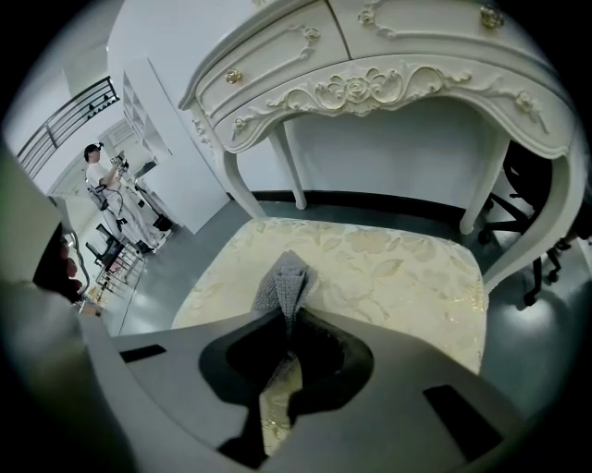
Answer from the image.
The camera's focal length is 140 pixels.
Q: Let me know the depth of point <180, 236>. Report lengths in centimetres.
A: Maybe 149.9 centimetres.
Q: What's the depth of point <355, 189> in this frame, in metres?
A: Roughly 0.727 metres from the viewpoint.
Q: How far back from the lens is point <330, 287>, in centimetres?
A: It's 11.7 centimetres away.
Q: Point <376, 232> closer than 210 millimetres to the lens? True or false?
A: true
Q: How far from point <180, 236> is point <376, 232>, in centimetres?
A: roughly 203.8 centimetres
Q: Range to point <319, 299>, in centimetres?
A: 11.3 centimetres.
